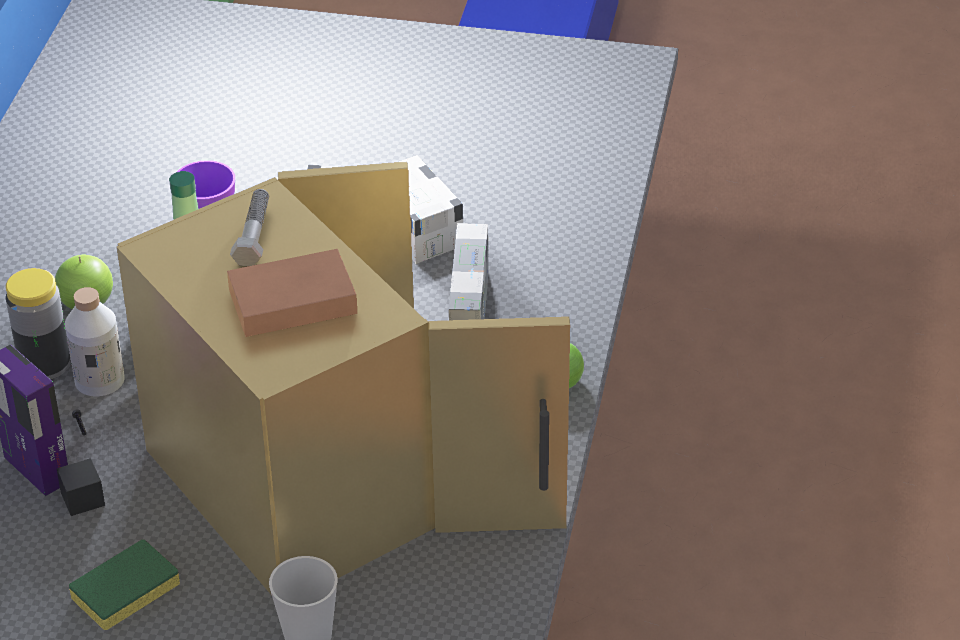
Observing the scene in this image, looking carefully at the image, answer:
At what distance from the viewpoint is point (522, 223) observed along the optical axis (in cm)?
315.7

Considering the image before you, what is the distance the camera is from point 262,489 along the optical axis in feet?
8.317

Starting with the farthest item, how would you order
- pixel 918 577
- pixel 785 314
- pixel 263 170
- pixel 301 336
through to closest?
1. pixel 785 314
2. pixel 918 577
3. pixel 263 170
4. pixel 301 336

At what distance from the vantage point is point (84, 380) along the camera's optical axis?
289.3 centimetres

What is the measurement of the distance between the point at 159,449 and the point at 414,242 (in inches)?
19.09

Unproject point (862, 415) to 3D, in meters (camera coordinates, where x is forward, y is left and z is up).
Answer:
(3.825, -0.630, -0.157)

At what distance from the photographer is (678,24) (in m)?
4.688

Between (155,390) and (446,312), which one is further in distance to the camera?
(446,312)

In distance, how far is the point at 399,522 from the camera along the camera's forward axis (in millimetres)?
2683

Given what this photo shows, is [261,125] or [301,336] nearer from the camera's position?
[301,336]

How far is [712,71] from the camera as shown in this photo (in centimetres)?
456.4

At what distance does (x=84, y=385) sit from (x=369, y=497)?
475 mm

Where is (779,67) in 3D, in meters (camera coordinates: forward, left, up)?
(4.572, -0.589, 0.497)

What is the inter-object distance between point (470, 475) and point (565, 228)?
0.587m

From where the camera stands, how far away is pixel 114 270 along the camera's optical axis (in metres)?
3.091

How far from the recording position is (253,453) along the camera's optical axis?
2.513m

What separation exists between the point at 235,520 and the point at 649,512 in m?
1.151
